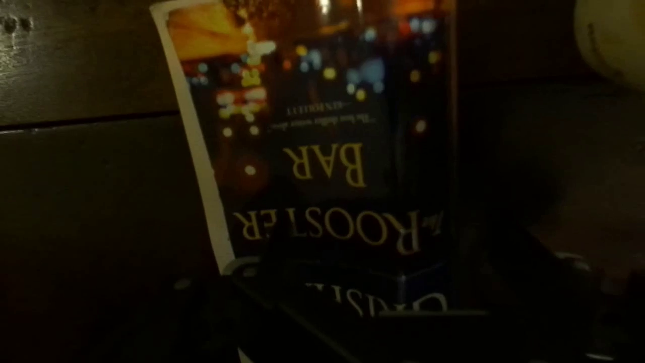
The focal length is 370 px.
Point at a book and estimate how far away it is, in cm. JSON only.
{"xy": [314, 82], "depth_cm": 13.0}
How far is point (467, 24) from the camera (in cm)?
14.3
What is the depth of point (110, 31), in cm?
18.1
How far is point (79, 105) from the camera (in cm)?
19.7
